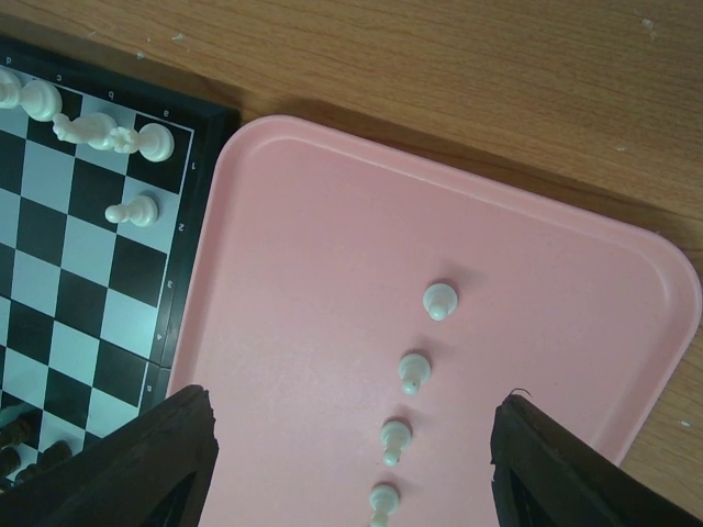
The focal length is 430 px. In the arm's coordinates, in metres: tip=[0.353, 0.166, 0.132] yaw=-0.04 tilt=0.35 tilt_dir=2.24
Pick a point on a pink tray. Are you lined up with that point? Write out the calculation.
Pink tray: pixel (331, 231)
Going straight down, the gripper lands at: (414, 290)
Error right in the picture ≈ -0.041 m
Error up in the picture ≈ 0.027 m
Picture right, in the arm's axes = (cos(yaw), sin(yaw)) = (cos(-0.04), sin(-0.04)) = (0.999, -0.040)
Picture up, in the arm's axes = (-sin(yaw), cos(yaw)) = (0.040, 0.999)
Move = error right × picture right + error up × picture up = -0.041 × (0.999, -0.040) + 0.027 × (0.040, 0.999) = (-0.040, 0.029) m
Goal = tip + move = (0.353, 0.166) + (-0.040, 0.029) = (0.313, 0.195) m
Length of the move = √((-0.040)² + 0.029²) = 0.049 m
Lined up (within 0.02 m)? 0.049 ≥ 0.02, so no
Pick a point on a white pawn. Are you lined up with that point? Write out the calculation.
White pawn: pixel (140, 211)
Going straight down, the gripper lands at: (414, 290)
Error right in the picture ≈ -0.134 m
Error up in the picture ≈ 0.037 m
Picture right, in the arm's axes = (cos(yaw), sin(yaw)) = (cos(-0.04), sin(-0.04)) = (0.999, -0.040)
Picture up, in the arm's axes = (-sin(yaw), cos(yaw)) = (0.040, 0.999)
Move = error right × picture right + error up × picture up = -0.134 × (0.999, -0.040) + 0.037 × (0.040, 0.999) = (-0.132, 0.042) m
Goal = tip + move = (0.353, 0.166) + (-0.132, 0.042) = (0.221, 0.208) m
Length of the move = √((-0.132)² + 0.042²) = 0.139 m
Lined up (within 0.02 m)? 0.139 ≥ 0.02, so no
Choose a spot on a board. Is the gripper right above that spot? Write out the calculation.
Board: pixel (93, 290)
Going straight down, the gripper lands at: (414, 290)
Error right in the picture ≈ -0.175 m
Error up in the picture ≈ -0.008 m
Picture right, in the arm's axes = (cos(yaw), sin(yaw)) = (cos(-0.04), sin(-0.04)) = (0.999, -0.040)
Picture up, in the arm's axes = (-sin(yaw), cos(yaw)) = (0.040, 0.999)
Move = error right × picture right + error up × picture up = -0.175 × (0.999, -0.040) + (-0.008) × (0.040, 0.999) = (-0.175, -0.001) m
Goal = tip + move = (0.353, 0.166) + (-0.175, -0.001) = (0.178, 0.165) m
Length of the move = √((-0.175)² + (-0.001)²) = 0.175 m
Lined up (within 0.02 m)? 0.175 ≥ 0.02, so no
